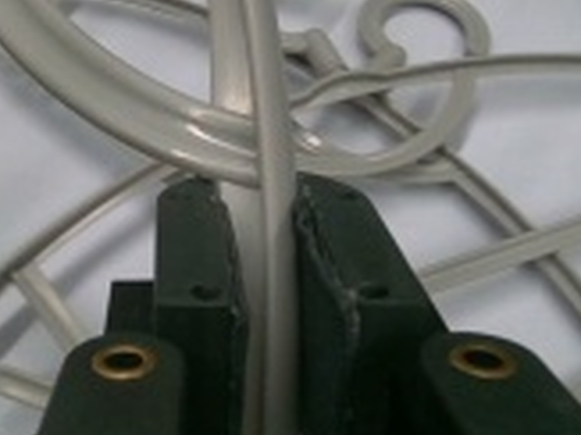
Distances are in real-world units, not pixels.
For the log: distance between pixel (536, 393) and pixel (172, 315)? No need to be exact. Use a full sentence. From pixel (536, 393) to pixel (172, 315) it is 3 centimetres.
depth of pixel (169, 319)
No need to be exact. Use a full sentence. Seen from the camera, pixel (169, 319) lies at a depth of 8 centimetres.
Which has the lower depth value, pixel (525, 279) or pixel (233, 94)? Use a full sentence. Of pixel (525, 279) and pixel (233, 94), nearest the camera position is pixel (233, 94).
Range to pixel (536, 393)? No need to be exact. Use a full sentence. The photo places pixel (536, 393) at a depth of 7 centimetres.
